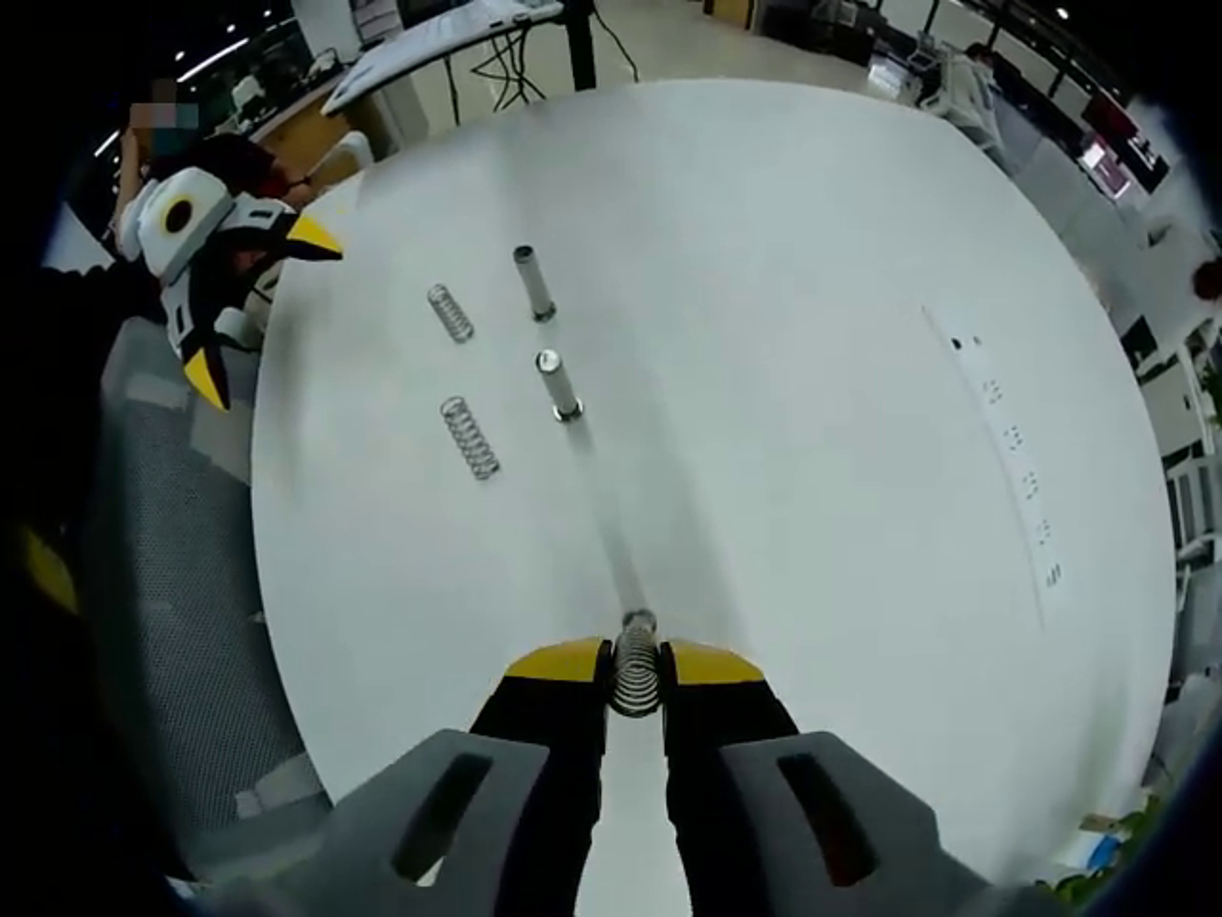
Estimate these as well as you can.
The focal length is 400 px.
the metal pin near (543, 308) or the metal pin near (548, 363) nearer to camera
the metal pin near (548, 363)
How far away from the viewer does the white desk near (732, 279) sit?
25.0 cm
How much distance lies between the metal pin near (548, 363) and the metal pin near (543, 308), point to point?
8.6 cm
